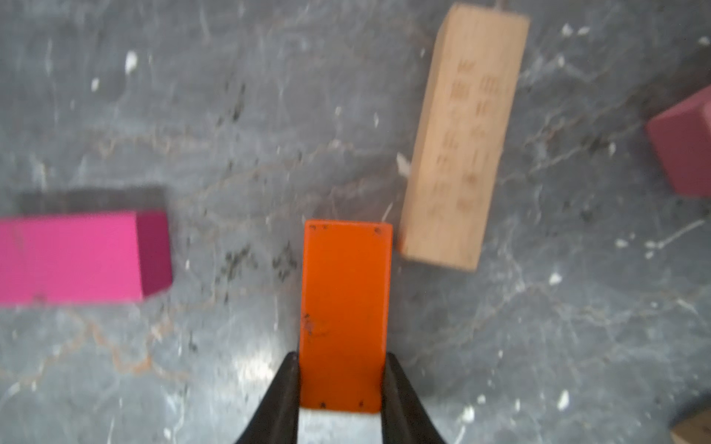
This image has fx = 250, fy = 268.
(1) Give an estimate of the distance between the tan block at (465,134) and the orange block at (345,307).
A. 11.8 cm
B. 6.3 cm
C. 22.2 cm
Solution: B.
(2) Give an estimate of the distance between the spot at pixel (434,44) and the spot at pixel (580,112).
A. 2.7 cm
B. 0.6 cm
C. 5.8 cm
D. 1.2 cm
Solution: C.
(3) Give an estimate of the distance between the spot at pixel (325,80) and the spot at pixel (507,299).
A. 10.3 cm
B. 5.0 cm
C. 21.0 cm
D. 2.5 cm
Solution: A.
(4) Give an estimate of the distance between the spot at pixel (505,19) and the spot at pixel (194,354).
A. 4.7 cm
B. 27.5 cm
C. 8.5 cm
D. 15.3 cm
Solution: D.
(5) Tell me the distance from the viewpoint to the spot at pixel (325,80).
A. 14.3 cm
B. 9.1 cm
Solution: B.
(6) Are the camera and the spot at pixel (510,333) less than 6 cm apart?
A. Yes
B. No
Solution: B.
